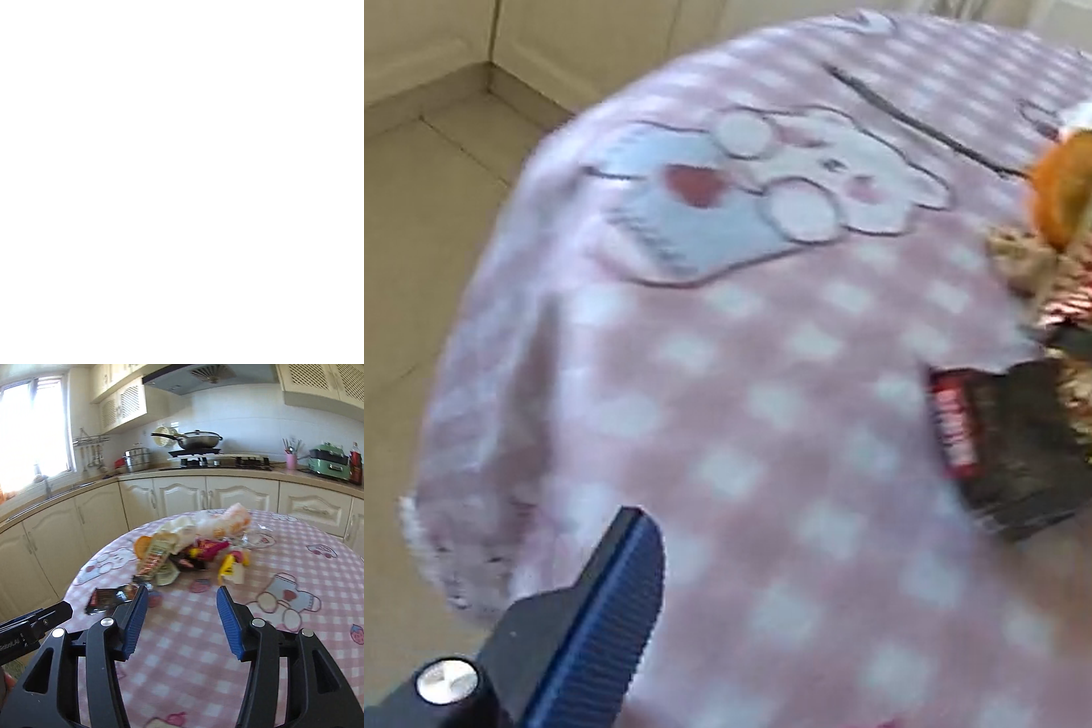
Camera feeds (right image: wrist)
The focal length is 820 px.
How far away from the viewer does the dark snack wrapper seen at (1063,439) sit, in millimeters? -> About 182 mm
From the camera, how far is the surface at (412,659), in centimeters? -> About 78.5 cm
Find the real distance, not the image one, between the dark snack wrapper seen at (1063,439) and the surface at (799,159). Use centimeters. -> About 13.3 cm
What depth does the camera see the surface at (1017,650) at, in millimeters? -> About 155 mm
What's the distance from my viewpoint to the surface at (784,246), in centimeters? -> About 23.1 cm
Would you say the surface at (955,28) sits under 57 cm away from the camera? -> Yes
